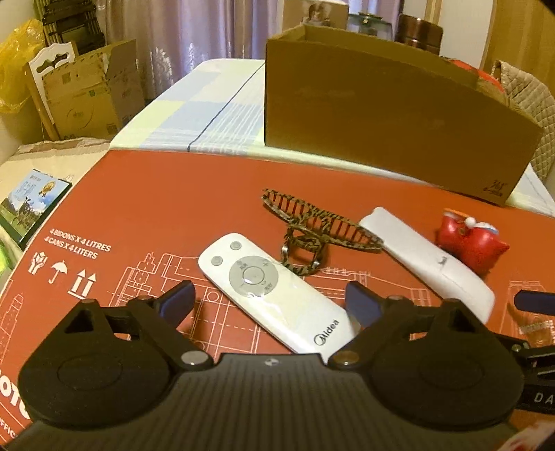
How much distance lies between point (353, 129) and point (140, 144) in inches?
10.20

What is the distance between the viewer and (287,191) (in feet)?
0.80

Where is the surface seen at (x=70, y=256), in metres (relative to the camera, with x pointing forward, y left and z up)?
(0.178, 0.179, -0.032)

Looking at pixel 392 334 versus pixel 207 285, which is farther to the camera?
pixel 207 285

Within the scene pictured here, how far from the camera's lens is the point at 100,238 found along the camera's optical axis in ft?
0.64

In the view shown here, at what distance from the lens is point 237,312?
6.35 inches

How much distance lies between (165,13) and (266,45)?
57.24 inches

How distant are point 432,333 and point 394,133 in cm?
22.5

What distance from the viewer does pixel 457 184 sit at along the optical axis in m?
0.25

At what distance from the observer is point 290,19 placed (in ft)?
1.27

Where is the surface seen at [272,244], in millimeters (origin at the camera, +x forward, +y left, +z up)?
(201, -1, -18)

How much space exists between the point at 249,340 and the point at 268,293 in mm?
33

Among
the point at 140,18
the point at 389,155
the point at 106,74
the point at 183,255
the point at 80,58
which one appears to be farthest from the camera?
the point at 140,18

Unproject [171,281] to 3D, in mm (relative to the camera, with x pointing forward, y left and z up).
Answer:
(174, 72, -44)

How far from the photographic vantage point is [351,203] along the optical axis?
9.26 inches

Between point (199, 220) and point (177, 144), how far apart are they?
5.14 inches

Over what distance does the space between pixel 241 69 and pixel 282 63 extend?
0.36 metres

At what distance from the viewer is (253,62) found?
0.55 m

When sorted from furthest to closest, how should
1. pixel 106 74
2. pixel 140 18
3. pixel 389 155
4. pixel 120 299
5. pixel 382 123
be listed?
pixel 140 18
pixel 106 74
pixel 389 155
pixel 382 123
pixel 120 299

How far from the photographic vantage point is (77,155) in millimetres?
769

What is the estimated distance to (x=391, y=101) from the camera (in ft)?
0.69

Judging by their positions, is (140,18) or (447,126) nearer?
(447,126)

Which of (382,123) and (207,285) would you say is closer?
(207,285)
